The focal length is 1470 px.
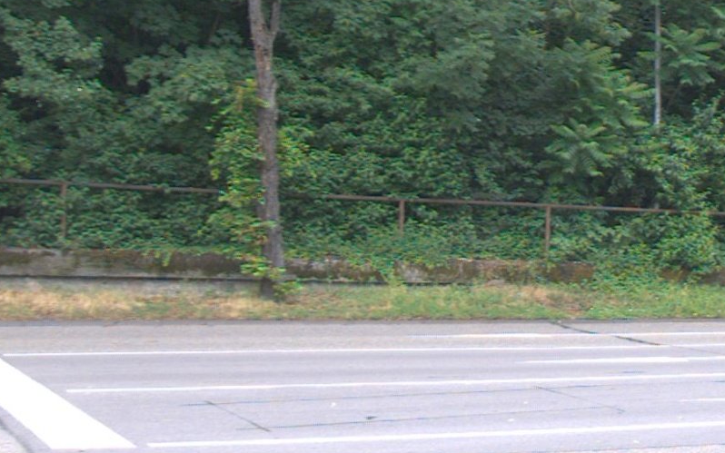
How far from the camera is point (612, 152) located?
23748mm

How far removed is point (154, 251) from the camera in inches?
836

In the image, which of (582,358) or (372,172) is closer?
(582,358)

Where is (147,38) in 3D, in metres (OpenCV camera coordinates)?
(-3.73, -3.14, 26.26)

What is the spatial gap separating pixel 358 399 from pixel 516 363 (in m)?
3.57

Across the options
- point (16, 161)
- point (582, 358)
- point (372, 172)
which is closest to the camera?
point (582, 358)

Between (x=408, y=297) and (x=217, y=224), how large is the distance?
287 centimetres

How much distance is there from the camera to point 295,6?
23407mm

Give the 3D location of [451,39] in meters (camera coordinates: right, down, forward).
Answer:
(1.37, -2.75, 22.58)

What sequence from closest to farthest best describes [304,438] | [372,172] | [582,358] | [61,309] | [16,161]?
1. [304,438]
2. [582,358]
3. [61,309]
4. [16,161]
5. [372,172]

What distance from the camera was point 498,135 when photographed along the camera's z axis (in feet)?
77.0

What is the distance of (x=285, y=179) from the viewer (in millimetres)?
21890

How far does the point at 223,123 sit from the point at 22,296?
3.73m

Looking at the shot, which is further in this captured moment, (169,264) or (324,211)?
(324,211)

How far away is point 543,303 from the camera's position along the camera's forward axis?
868 inches

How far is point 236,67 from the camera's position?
21736 millimetres

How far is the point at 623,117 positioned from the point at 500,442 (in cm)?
1507

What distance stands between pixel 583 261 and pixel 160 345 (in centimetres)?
880

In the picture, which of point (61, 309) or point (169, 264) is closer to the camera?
point (61, 309)

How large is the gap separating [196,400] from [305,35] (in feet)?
37.2

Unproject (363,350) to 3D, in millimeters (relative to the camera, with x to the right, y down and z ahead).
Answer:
(17, 1328, 16615)

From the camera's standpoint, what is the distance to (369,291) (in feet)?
70.4

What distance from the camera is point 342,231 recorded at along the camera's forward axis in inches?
888
